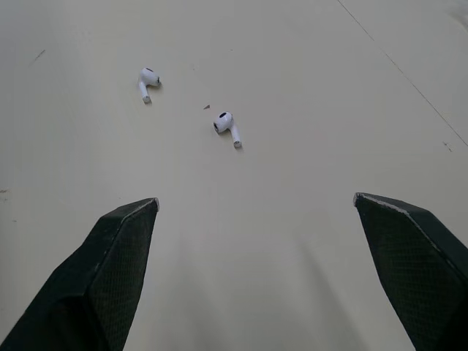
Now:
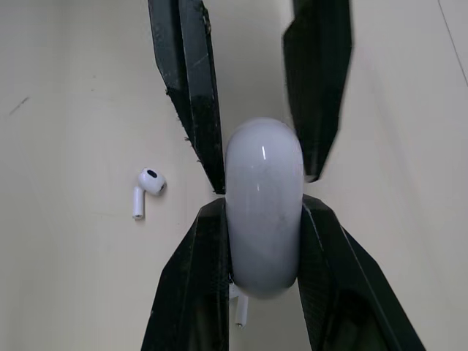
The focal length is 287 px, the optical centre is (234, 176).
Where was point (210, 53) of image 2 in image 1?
moved
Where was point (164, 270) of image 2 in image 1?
on the gripper
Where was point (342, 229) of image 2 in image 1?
on the gripper
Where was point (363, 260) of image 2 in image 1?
on the gripper
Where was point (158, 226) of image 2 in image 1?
[156, 101]
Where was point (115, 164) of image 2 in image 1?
[114, 73]
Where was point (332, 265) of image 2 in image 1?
on the gripper
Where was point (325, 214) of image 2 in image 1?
on the gripper
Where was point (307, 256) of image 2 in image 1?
on the gripper
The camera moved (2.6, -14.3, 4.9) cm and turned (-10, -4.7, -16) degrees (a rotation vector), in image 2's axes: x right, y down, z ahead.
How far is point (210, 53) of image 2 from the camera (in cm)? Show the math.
Match in image 1: it moved, so can't triangulate
Depth: about 7.7 cm
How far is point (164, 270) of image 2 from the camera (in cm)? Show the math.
Match in image 1: it moves with the camera, so can't triangulate
Depth: about 6.5 cm
